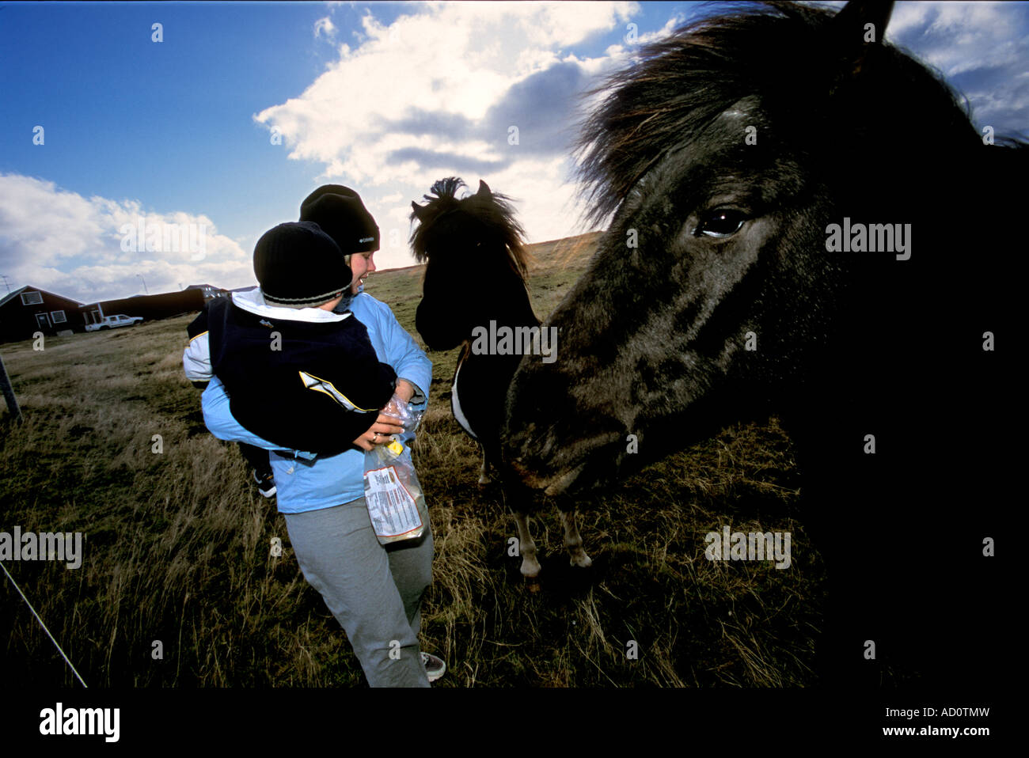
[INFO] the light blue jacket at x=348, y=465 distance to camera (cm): 128.4
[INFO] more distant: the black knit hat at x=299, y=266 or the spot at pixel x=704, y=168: black knit hat at x=299, y=266
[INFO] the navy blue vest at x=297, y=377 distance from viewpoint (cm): 113.0
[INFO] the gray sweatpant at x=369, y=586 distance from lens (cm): 126.3
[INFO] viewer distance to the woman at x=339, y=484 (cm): 126.1
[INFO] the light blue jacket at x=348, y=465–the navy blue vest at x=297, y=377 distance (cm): 30.0
